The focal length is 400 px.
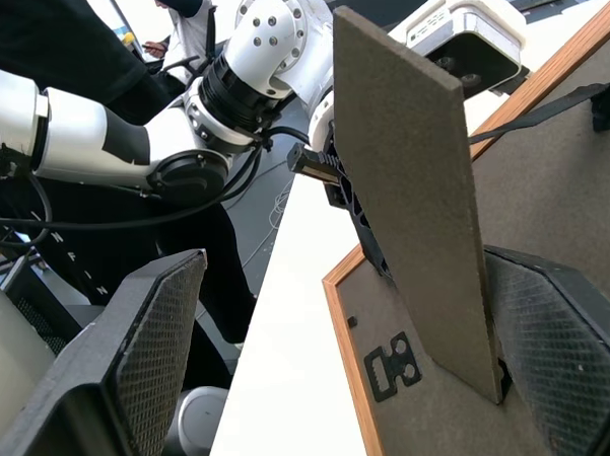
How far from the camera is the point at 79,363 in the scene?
59 millimetres

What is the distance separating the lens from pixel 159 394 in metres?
0.072

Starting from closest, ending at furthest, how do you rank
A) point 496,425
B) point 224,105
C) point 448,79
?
point 448,79 → point 496,425 → point 224,105

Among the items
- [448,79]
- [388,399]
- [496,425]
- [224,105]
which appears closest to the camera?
[448,79]

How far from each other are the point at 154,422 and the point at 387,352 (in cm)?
18.4

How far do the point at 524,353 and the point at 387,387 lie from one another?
15.3cm

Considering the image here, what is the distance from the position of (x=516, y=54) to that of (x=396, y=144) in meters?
0.132

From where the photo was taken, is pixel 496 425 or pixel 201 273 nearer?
pixel 201 273

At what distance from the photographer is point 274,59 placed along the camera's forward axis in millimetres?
278

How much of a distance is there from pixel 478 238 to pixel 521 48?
5.99 inches

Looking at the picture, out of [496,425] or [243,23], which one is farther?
[243,23]

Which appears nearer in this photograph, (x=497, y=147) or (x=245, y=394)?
(x=497, y=147)

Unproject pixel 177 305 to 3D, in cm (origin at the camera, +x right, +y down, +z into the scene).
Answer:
(-2.6, 1.6, 8.2)

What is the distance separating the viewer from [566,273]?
7.5cm

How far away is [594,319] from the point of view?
6.3 centimetres

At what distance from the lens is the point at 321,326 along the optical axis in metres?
0.349

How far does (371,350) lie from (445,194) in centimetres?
17.8

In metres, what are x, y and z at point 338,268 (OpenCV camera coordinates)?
(0.026, 0.031, 0.314)

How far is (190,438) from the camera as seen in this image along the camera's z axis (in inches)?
15.81

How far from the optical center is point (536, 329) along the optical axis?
0.077m

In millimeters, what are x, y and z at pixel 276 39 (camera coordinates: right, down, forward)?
(-19, -129, 269)

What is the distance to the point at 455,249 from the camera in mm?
97

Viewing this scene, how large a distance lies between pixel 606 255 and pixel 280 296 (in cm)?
29.2
